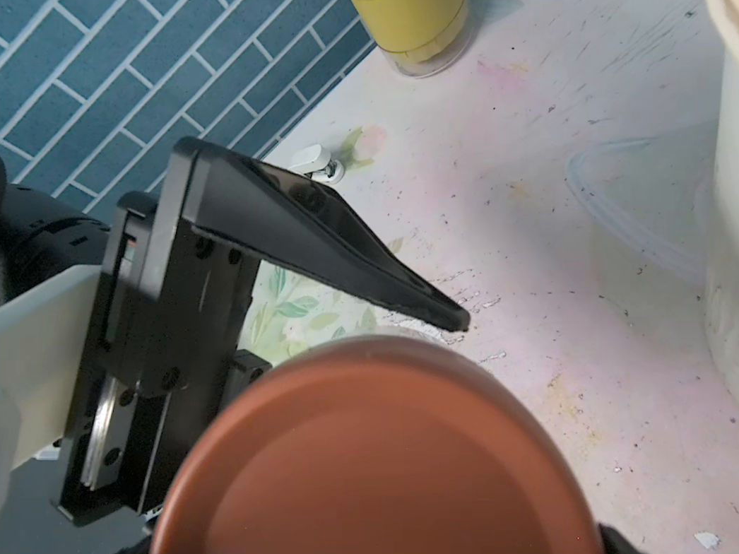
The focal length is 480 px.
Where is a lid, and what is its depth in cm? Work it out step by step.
Position in the image: (371, 531)
Endpoints: (164, 511), (590, 511)
Span in pixels = 590 - 164 = 426 px
Actual span ≈ 7.0 cm
Depth = focal length × actual span / span in pixels = 480 × 7.0 / 426 = 7.9 cm
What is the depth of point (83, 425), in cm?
14.6
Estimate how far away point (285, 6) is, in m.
0.579
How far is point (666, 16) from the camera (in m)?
0.449
